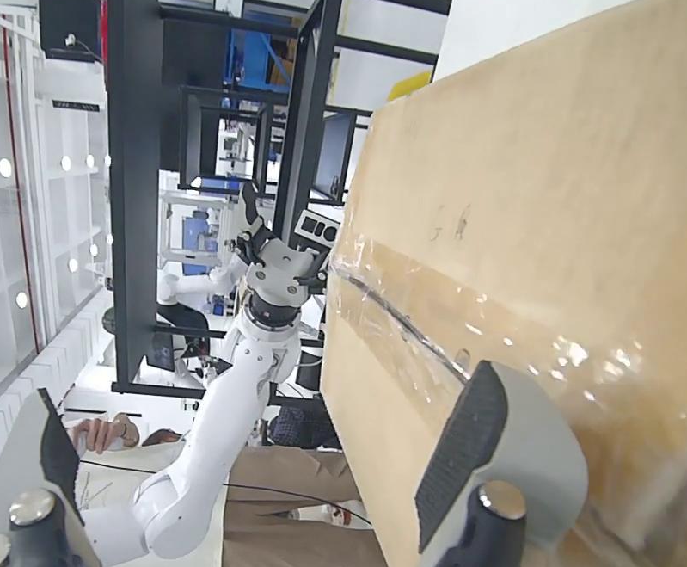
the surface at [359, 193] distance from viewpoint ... 33cm.
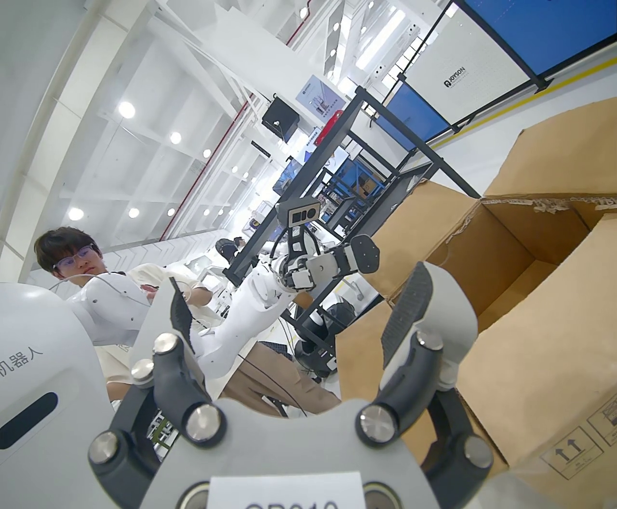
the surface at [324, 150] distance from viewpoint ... 76cm.
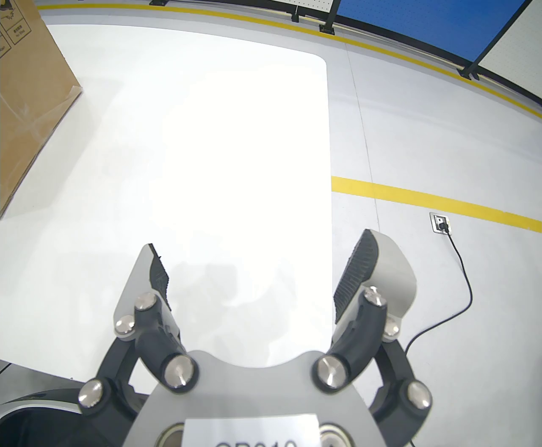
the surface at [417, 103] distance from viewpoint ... 146cm.
